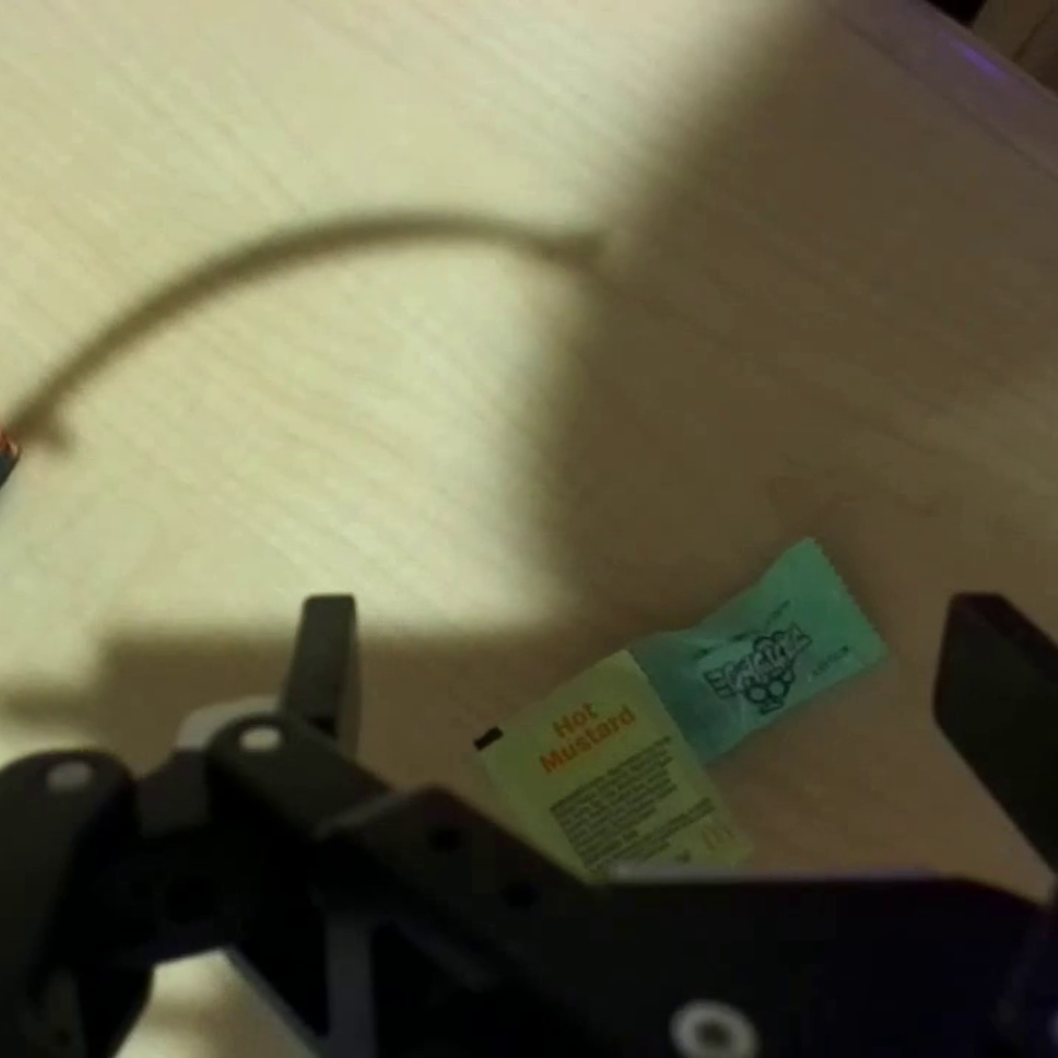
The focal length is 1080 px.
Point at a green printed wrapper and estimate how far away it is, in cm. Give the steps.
Location: (764, 654)
Opposite edges: (729, 603), (794, 706)
Apparent size = sqrt((794 - 729)**2 + (706 - 603)**2) = 122 px
Physical size ~ 3.1 cm
Distance = focal length * physical size / apparent size = 1080 * 3.1 / 122 = 27.4 cm
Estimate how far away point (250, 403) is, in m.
0.305
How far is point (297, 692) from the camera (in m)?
0.128
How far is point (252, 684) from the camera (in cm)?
29.8
